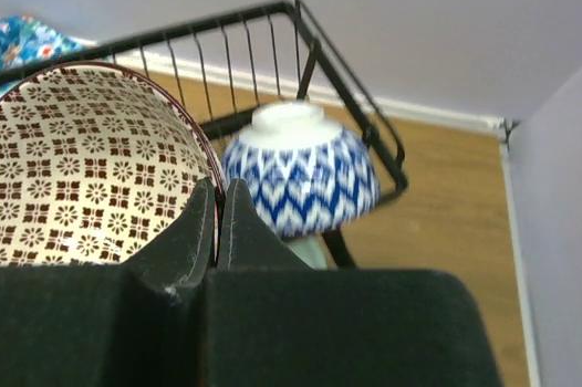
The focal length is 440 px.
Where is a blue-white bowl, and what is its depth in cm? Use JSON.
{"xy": [307, 168], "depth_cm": 25.7}
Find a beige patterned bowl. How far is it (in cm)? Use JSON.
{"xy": [82, 164], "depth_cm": 19.0}
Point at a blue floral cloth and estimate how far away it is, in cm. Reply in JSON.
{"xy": [16, 41], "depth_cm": 63.9}
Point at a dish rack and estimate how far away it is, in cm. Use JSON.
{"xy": [329, 75], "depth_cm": 36.3}
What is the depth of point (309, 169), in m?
0.256
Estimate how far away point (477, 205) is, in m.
0.571
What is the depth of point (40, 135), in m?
0.177
